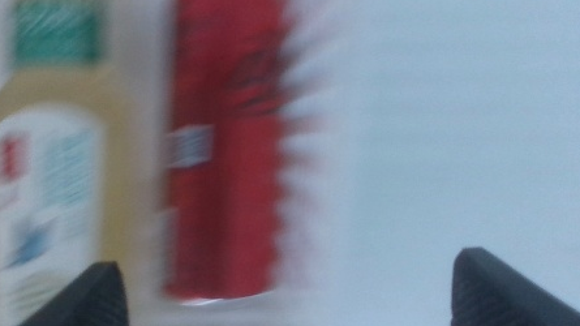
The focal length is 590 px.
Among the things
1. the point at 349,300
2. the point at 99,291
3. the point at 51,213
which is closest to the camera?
the point at 99,291

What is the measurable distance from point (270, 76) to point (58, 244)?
0.118 m

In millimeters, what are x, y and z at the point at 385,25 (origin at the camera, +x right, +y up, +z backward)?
(53, 77, -329)

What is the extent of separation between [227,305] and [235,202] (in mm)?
79

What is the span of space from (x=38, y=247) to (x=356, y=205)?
0.538ft

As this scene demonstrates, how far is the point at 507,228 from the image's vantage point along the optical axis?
331 millimetres

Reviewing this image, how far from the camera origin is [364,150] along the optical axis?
32.9 centimetres

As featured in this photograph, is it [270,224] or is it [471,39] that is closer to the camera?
[270,224]

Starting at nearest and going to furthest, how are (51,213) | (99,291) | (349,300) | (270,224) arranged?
1. (99,291)
2. (51,213)
3. (270,224)
4. (349,300)

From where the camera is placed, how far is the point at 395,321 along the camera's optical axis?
327mm

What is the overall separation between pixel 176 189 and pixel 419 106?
0.145m

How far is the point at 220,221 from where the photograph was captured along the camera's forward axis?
269 millimetres

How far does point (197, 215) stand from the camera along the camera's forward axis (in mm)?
268

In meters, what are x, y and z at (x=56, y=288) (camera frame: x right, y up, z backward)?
(-0.097, -0.053, -0.247)

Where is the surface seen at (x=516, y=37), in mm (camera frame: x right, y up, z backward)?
(127, 71, -332)

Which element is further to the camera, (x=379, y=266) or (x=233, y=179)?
(x=379, y=266)

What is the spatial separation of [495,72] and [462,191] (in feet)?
0.227

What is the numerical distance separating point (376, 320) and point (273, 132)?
0.415 feet

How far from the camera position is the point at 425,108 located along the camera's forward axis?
1.084 ft

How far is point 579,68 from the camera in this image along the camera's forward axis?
13.15 inches

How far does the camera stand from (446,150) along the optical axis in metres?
0.331

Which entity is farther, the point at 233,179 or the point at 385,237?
the point at 385,237

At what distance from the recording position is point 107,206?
25.3 cm
